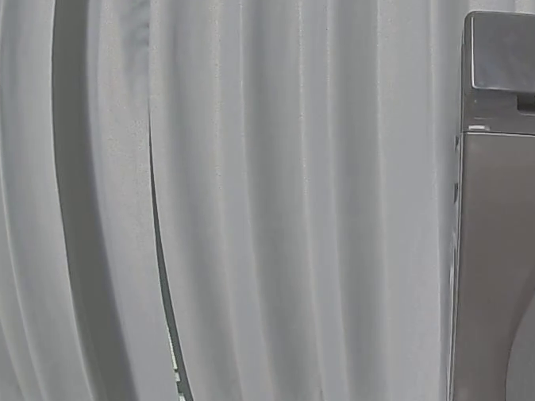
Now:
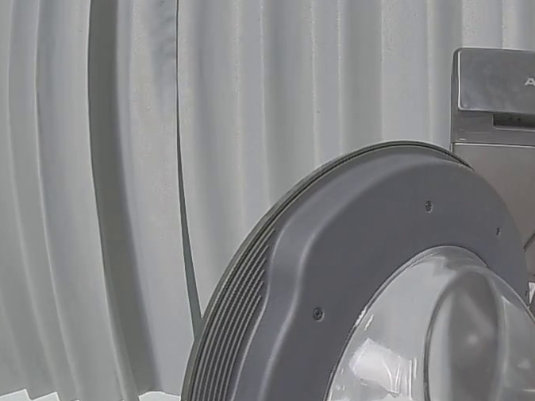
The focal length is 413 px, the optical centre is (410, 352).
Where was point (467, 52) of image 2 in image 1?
[483, 17]
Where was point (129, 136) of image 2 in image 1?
[99, 132]
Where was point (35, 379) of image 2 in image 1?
[7, 395]
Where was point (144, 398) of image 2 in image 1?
out of view
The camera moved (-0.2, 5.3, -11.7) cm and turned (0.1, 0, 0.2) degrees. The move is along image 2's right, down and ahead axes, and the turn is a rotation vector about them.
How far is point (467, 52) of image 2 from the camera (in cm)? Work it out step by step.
Match in image 1: (483, 17)
Lens distortion: too large to triangulate
Depth by eye ≈ 44.9 cm
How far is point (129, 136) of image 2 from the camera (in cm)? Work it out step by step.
Match in image 1: (99, 132)
Lens distortion: too large to triangulate
Depth by eye ≈ 89.2 cm
